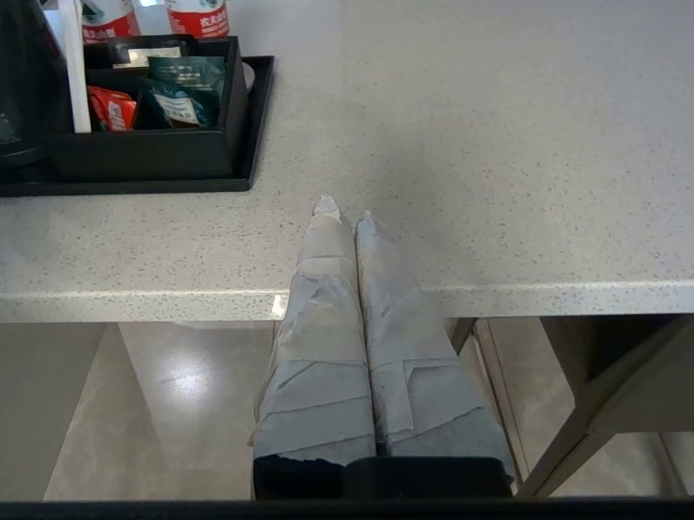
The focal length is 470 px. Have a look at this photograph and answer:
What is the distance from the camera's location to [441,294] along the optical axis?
352mm

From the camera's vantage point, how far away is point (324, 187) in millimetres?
416

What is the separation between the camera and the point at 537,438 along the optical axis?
1114 mm

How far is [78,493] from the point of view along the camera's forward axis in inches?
40.79
